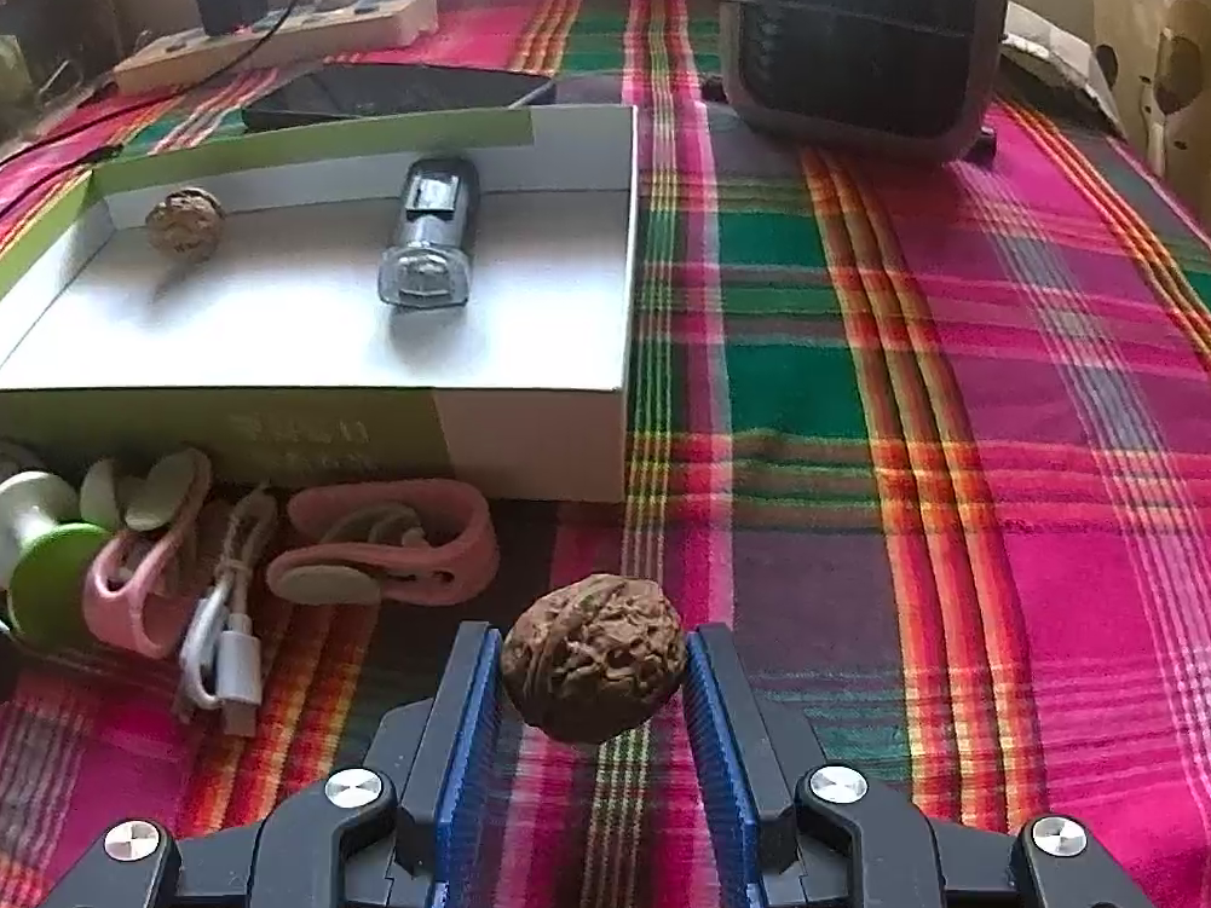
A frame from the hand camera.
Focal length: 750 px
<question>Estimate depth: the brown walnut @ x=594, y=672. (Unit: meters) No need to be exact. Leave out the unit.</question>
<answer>0.11</answer>
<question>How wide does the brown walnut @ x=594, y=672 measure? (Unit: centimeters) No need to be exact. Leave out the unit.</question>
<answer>3</answer>
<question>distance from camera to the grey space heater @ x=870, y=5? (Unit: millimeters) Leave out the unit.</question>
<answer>231</answer>
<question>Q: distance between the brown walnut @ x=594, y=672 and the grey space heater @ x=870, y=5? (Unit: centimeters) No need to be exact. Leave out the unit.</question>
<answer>26</answer>
